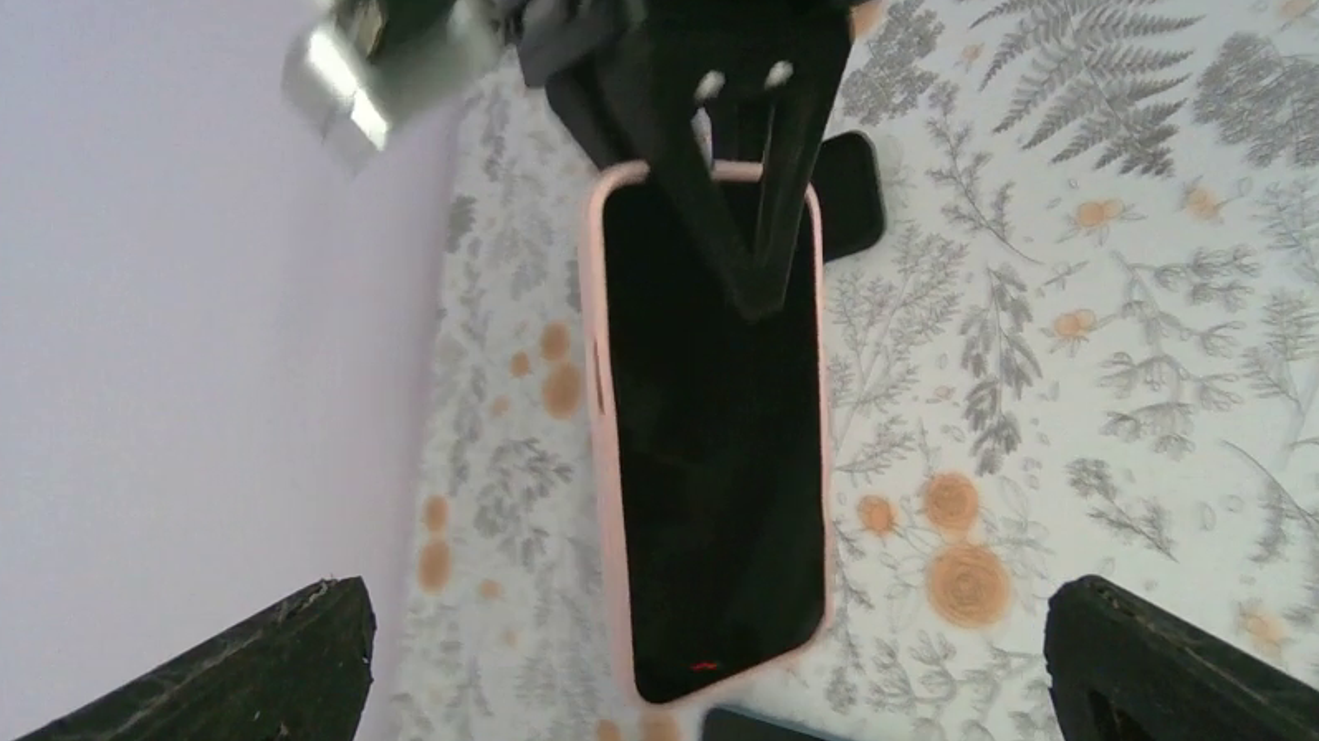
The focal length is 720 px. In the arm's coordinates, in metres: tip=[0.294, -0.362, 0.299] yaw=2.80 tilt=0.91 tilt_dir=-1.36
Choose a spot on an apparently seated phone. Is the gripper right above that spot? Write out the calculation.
Apparently seated phone: at (707, 379)
Where the gripper would land: (1074, 589)
Error right in the picture ~ -0.050 m
Error up in the picture ~ 0.059 m
Picture right, in the arm's axes = (cos(yaw), sin(yaw)) = (cos(2.80), sin(2.80)) = (-0.942, 0.335)
Picture up, in the arm's axes = (-sin(yaw), cos(yaw)) = (-0.335, -0.942)
Move = error right * picture right + error up * picture up = -0.050 * (-0.942, 0.335) + 0.059 * (-0.335, -0.942) = (0.027, -0.072) m
Goal = tip + move = (0.294, -0.362) + (0.027, -0.072) = (0.321, -0.434) m
Distance to move = sqrt(0.027**2 + (-0.072)**2) = 0.077 m
Lined up (within 0.02 m)? 0.077 >= 0.02, so no
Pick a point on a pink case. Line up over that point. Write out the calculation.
Pink case: at (732, 171)
Where the gripper would land: (1074, 589)
Error right in the picture ~ -0.029 m
Error up in the picture ~ 0.109 m
Picture right, in the arm's axes = (cos(yaw), sin(yaw)) = (cos(2.80), sin(2.80)) = (-0.942, 0.335)
Picture up, in the arm's axes = (-sin(yaw), cos(yaw)) = (-0.335, -0.942)
Move = error right * picture right + error up * picture up = -0.029 * (-0.942, 0.335) + 0.109 * (-0.335, -0.942) = (-0.009, -0.112) m
Goal = tip + move = (0.294, -0.362) + (-0.009, -0.112) = (0.285, -0.474) m
Distance to move = sqrt((-0.009)**2 + (-0.112)**2) = 0.112 m
Lined up already (within 0.02 m)? 0.112 >= 0.02, so no
